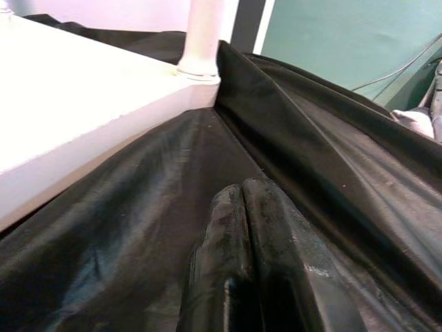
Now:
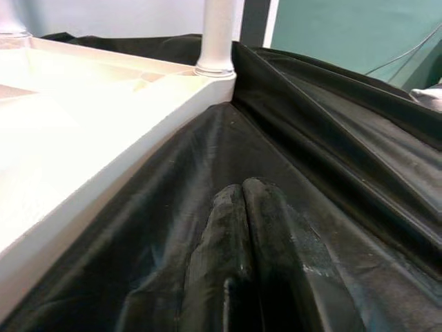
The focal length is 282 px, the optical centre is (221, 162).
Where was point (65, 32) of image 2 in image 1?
[46, 14]
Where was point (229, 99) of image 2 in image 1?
[211, 105]
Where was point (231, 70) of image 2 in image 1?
[215, 75]
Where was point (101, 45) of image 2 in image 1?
[84, 33]
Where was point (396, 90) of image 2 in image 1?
[379, 108]
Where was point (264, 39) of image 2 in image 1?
[254, 46]
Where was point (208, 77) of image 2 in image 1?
[189, 79]
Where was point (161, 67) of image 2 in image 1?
[141, 62]
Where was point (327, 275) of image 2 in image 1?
on the gripper
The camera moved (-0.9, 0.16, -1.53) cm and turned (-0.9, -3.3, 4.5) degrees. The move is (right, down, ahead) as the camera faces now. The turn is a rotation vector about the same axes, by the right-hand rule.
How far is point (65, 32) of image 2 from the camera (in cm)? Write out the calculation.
In image 1: (46, 14)
Lens distortion: small
Without the rotation = (46, 14) rotated by (0.9, 3.3, -4.5) degrees = (56, 27)
Disparity in x = 56 - 65 = -9 px, too small to triangulate
Estimated depth ~ 52.6 cm
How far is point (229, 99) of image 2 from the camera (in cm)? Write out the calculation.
In image 1: (211, 105)
Lens distortion: small
Without the rotation = (211, 105) rotated by (0.9, 3.3, -4.5) degrees = (223, 101)
Disparity in x = 223 - 229 = -6 px, too small to triangulate
Estimated depth ~ 33.0 cm
